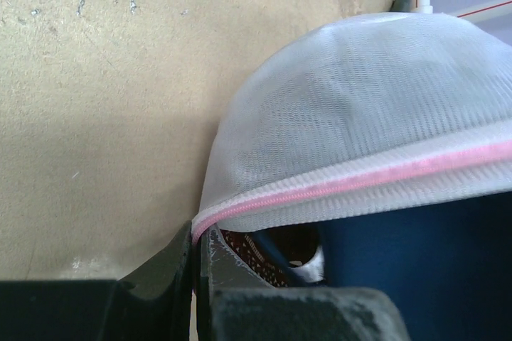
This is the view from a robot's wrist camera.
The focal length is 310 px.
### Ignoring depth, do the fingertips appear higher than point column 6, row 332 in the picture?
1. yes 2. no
1.

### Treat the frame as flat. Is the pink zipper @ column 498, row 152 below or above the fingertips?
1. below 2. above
2.

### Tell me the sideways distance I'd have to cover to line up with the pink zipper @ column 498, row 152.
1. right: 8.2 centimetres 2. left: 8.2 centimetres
1.

